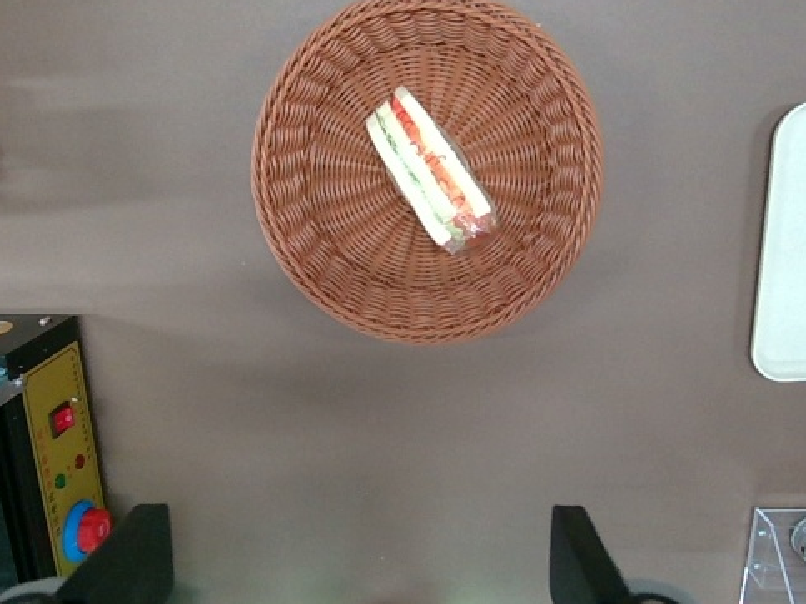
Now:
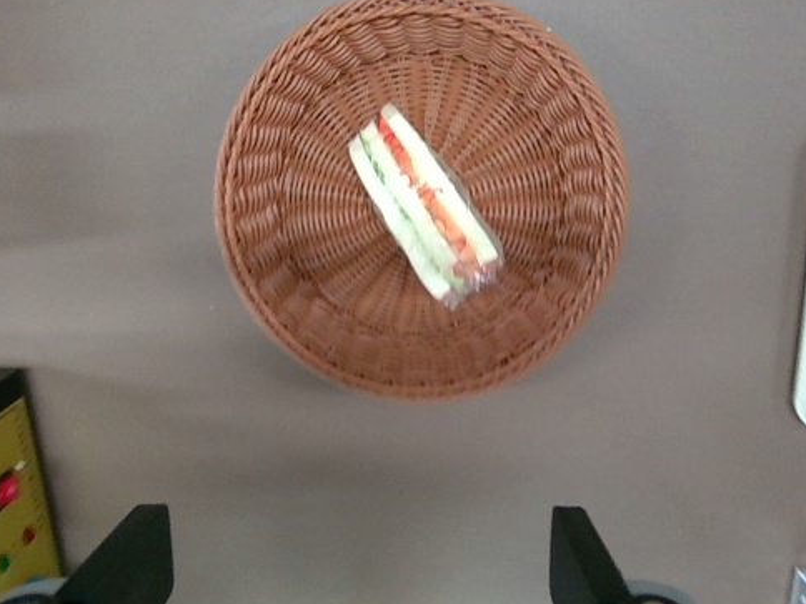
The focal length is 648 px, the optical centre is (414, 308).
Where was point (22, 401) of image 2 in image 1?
[76, 345]
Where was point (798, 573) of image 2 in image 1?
[757, 511]
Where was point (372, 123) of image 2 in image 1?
[386, 103]
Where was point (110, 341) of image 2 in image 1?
[154, 293]
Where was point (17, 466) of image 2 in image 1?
[72, 400]
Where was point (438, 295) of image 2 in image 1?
[441, 242]
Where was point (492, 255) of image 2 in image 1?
[486, 210]
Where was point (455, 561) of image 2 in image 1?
[453, 496]
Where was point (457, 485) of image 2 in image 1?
[455, 425]
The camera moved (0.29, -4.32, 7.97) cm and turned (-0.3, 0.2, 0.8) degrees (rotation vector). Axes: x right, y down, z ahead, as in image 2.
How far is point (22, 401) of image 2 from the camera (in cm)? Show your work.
In image 1: (76, 345)
Lens distortion: small
With the camera's turn undone = (76, 345) rotated by (0.3, -0.2, -0.8) degrees = (74, 346)
Parallax in y = 346 - 401 = -55 px
Pixels from centre = 346 - 308 = 38 px
Depth = (focal length · move down - pixels from centre · move ahead) / parallax = (648 · (-4.32) - 38 · 7.97) / (-55) = (-2799.36 - 302.86) / (-55) = -3102.22 / (-55) = 56.4 cm
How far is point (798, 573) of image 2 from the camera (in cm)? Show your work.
In image 1: (757, 511)
Lens distortion: small
With the camera's turn undone = (757, 511) rotated by (0.3, -0.2, -0.8) degrees = (756, 502)
Parallax in y = 502 - 573 = -71 px
Pixels from centre = 502 - 308 = 194 px
Depth = (focal length · move down - pixels from centre · move ahead) / parallax = (648 · (-4.32) - 194 · 7.97) / (-71) = (-2799.36 - 1546.18) / (-71) = -4345.54 / (-71) = 61.2 cm
